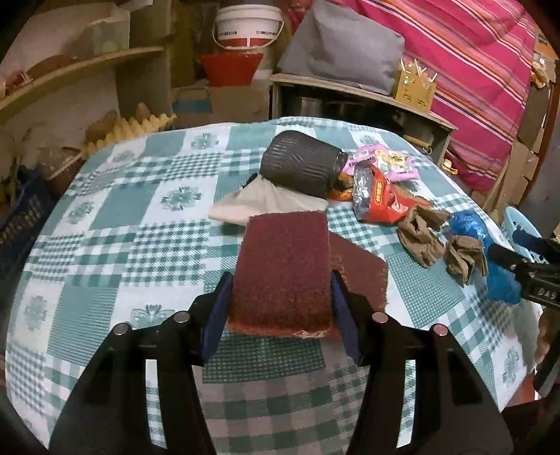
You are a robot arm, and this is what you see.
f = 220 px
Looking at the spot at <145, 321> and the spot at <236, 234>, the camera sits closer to the spot at <145, 321>.
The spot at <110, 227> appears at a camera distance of 0.187 m.
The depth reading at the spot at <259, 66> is 0.756 m.
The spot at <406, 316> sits 0.143 m from the camera.
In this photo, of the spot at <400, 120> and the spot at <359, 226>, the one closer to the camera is the spot at <359, 226>.
